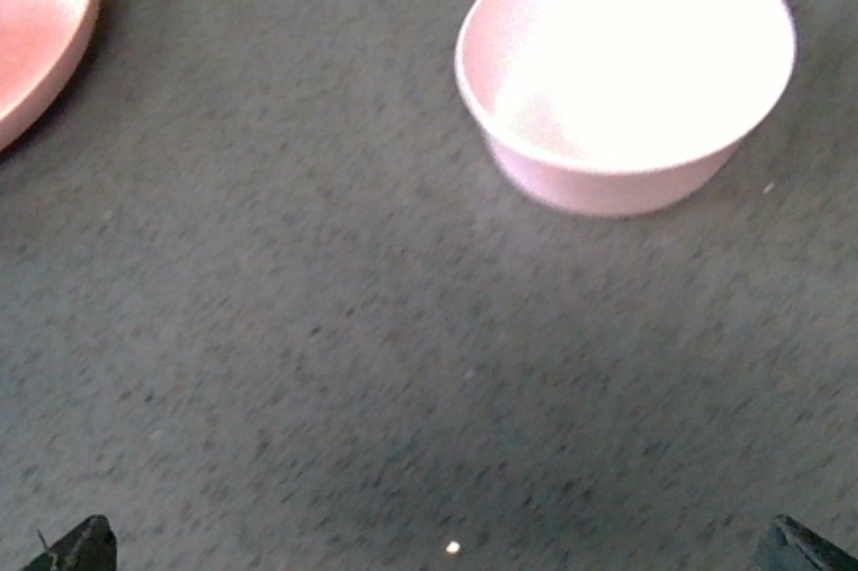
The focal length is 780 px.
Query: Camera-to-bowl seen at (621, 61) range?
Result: 336 mm
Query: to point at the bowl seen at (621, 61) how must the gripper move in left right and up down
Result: right: 99 mm; up: 16 mm
